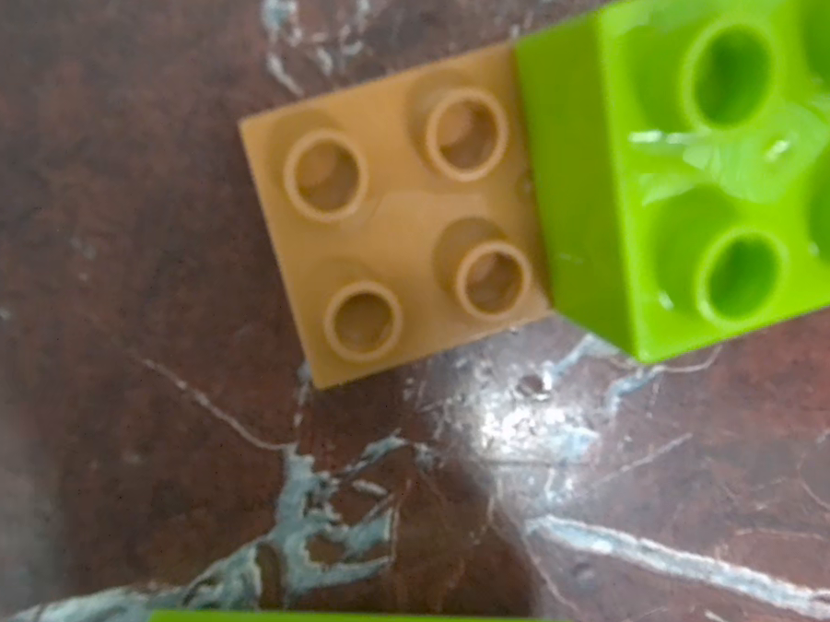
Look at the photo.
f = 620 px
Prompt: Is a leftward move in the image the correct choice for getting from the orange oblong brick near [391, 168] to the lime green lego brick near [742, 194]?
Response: no

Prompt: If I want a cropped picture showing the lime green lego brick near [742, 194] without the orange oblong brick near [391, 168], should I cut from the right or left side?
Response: left

